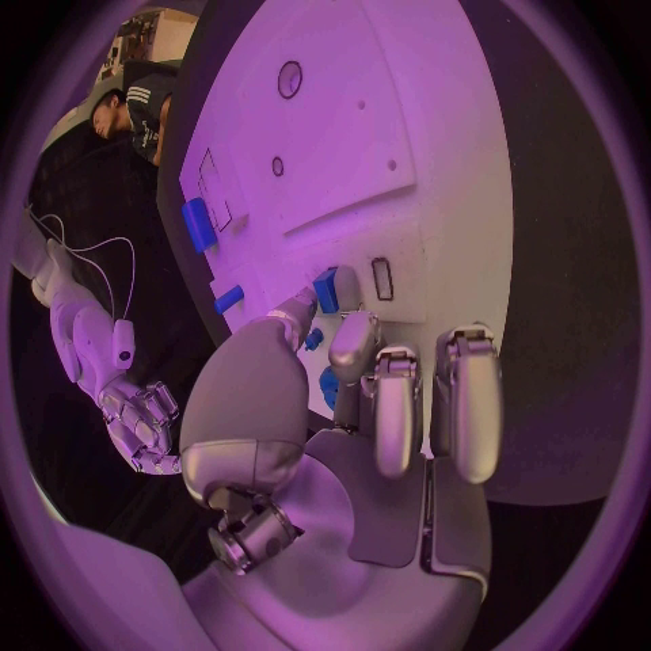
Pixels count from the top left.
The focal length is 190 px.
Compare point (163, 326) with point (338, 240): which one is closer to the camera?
point (338, 240)
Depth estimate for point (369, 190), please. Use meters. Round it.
0.10m
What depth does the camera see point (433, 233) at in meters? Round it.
0.09m
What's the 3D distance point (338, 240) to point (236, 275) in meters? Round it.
0.17m
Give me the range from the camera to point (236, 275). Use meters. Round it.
0.23m
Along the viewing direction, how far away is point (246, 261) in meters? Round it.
0.21m
